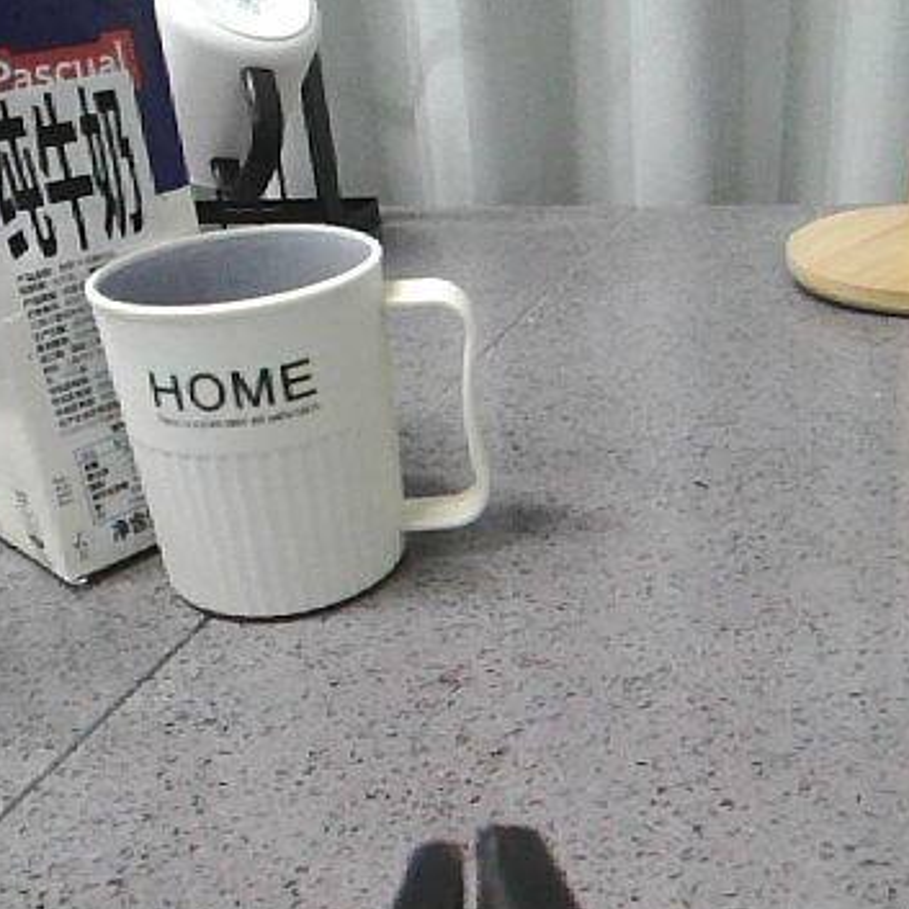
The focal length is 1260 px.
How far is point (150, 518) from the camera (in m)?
0.41
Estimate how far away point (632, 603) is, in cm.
36.5
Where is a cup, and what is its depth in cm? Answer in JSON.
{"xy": [243, 336], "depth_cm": 32.5}
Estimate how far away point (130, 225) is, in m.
0.37
